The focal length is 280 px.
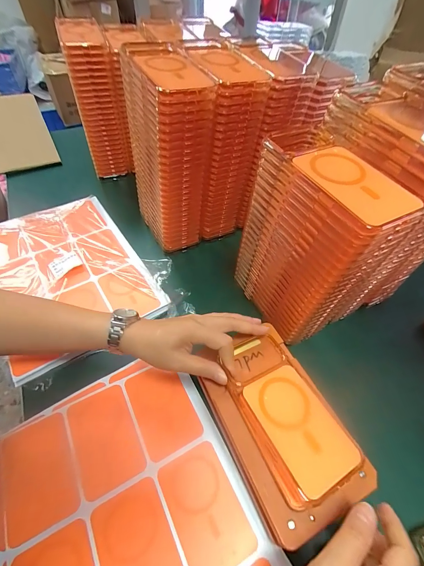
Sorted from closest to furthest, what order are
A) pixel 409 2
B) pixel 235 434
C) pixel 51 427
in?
pixel 235 434 → pixel 51 427 → pixel 409 2

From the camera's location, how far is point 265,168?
1.047 ft

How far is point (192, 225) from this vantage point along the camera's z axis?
0.518 meters

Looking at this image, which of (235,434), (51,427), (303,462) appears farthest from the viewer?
(51,427)

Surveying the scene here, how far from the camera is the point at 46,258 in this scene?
510 millimetres

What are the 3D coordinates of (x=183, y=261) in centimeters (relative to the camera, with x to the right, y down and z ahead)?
(-5.6, -4.3, 55.3)

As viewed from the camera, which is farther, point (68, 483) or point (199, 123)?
point (199, 123)

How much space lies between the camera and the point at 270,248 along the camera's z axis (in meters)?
0.362

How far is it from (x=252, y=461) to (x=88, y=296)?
344 mm

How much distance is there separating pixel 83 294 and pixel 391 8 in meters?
2.836

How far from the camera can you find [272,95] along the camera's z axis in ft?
1.285

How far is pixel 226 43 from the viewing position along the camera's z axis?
0.453m

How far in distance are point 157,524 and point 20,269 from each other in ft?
1.440

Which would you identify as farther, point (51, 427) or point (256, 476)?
point (51, 427)

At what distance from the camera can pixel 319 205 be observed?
0.263m

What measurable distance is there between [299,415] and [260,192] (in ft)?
0.852

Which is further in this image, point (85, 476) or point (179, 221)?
point (179, 221)

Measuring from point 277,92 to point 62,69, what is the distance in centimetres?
169.4

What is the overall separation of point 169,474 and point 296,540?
0.145m

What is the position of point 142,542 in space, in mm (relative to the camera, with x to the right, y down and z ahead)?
(-70, 261, 284)

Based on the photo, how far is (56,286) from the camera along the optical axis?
1.532 ft

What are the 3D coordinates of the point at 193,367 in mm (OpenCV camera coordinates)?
(-20, 95, 316)

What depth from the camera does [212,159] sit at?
428 mm
